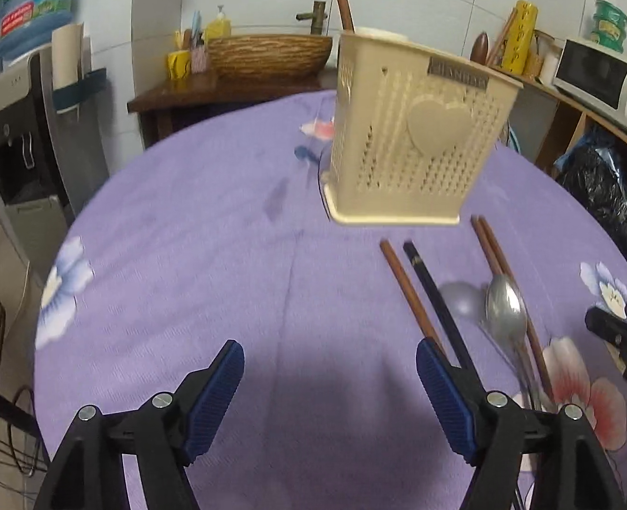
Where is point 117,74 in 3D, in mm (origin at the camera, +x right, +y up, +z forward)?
(-594, 541, 584)

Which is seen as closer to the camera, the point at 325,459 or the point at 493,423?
the point at 493,423

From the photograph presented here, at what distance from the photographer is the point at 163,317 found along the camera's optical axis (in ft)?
0.540

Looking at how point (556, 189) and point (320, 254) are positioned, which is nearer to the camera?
point (320, 254)

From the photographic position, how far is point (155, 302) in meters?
0.172

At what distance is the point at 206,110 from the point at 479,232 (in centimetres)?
78.6

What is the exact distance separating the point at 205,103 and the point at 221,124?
0.373 meters

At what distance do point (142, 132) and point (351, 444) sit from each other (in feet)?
3.174

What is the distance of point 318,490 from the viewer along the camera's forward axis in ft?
0.342

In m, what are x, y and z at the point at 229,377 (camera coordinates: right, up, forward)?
(-0.030, -0.042, 0.091)

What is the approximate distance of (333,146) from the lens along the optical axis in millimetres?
240

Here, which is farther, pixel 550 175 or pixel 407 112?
pixel 550 175

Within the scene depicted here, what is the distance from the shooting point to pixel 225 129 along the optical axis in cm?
38.0

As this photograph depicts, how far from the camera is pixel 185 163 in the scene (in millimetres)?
303

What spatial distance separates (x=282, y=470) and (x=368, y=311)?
0.364ft

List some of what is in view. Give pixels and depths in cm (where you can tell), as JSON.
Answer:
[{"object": "water dispenser", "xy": [14, 139]}, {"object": "wooden basin", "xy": [268, 53], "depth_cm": 61.1}, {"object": "purple tablecloth", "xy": [217, 252], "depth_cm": 20.8}, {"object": "microwave", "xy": [607, 76]}, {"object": "black chopstick", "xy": [439, 308], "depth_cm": 18.4}, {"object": "beige perforated utensil holder", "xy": [416, 131], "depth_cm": 18.6}]

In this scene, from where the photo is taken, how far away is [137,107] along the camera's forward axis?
2.046 feet

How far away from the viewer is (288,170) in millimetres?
297
